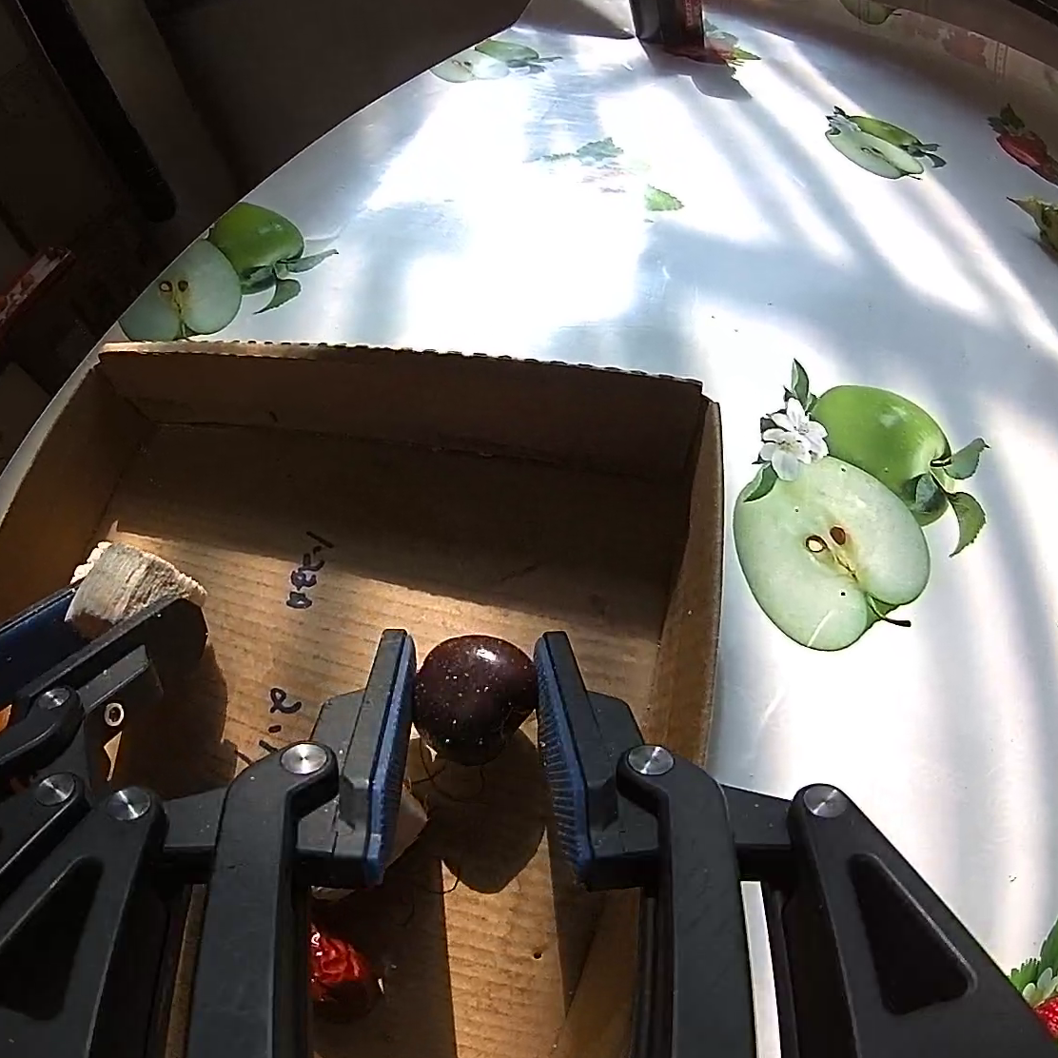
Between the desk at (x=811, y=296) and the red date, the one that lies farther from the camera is the desk.
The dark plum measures 0.9 in across.
